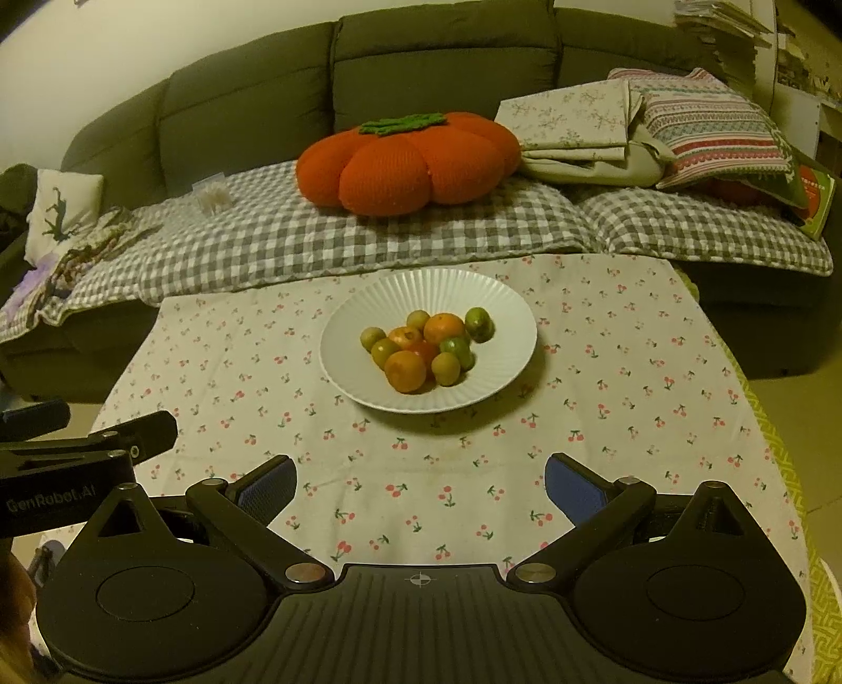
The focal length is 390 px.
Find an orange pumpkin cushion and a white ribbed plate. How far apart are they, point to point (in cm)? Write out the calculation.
Orange pumpkin cushion: pixel (411, 158), depth: about 48.1 cm
White ribbed plate: pixel (369, 315), depth: about 43.0 cm
Difference in the image plane: about 23.0 cm
Depth difference = 48.1 - 43.0 = 5.1 cm
Distance = sqrt(difference in the image plane^2 + depth difference^2) = sqrt(23.0^2 + 5.1^2) = 23.6 cm
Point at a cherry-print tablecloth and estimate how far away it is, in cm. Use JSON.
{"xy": [605, 379], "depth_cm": 35.7}
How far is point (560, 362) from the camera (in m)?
0.383
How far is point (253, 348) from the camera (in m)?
0.456
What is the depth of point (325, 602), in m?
0.050
